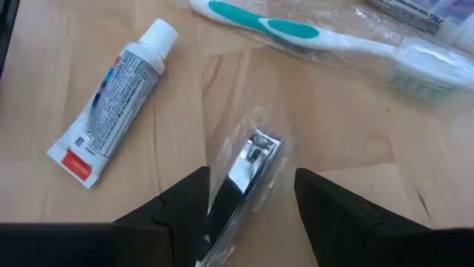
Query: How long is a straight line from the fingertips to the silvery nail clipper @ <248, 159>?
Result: About 1.1 cm from the silvery nail clipper @ <248, 159>.
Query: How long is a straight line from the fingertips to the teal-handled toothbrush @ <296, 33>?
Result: About 8.1 cm from the teal-handled toothbrush @ <296, 33>.
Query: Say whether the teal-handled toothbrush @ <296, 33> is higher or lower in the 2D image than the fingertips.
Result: The teal-handled toothbrush @ <296, 33> is higher in the 2D image.
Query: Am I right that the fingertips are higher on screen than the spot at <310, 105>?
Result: No.
